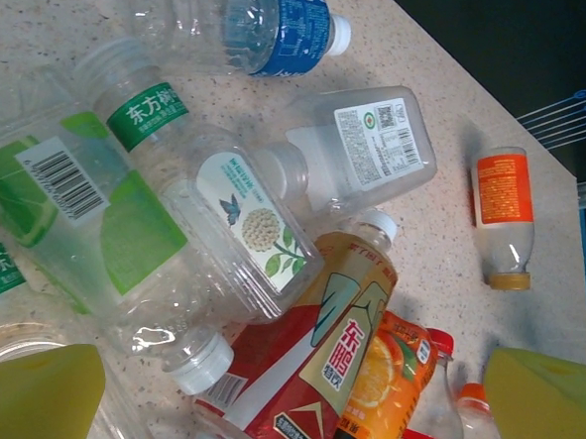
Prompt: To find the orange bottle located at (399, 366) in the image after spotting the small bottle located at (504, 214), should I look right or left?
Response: Left.

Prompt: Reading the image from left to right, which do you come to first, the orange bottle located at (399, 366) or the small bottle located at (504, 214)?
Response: The orange bottle.

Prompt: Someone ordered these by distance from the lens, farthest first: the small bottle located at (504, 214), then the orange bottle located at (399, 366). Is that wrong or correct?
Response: Correct.

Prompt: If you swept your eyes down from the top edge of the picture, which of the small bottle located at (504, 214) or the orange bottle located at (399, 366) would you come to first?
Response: The small bottle.

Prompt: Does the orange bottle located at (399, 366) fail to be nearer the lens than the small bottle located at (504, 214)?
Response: No.

